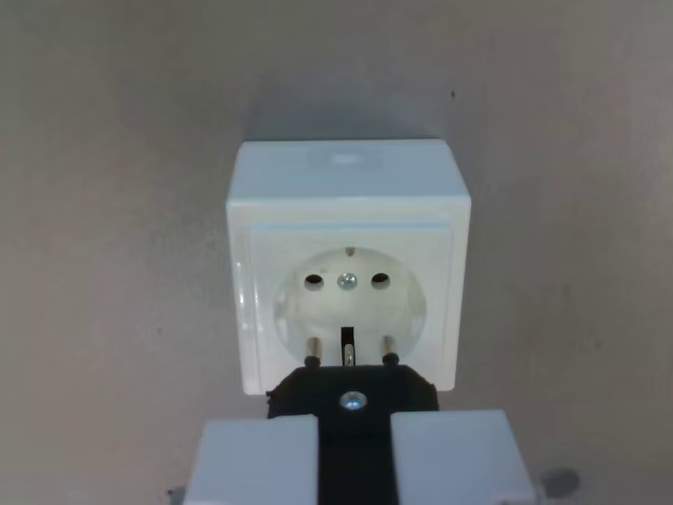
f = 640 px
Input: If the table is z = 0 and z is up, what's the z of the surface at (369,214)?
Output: 4.9 cm
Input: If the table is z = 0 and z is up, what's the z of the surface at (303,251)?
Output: 5.1 cm
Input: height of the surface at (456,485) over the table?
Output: 12.2 cm
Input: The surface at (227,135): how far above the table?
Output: 0.0 cm
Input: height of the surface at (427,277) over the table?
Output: 4.9 cm
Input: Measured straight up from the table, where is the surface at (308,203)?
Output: 4.7 cm
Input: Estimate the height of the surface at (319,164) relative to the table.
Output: 2.1 cm
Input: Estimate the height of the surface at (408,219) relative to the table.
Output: 4.9 cm
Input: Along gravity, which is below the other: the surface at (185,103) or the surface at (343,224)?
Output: The surface at (185,103)
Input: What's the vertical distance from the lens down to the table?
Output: 19.2 cm
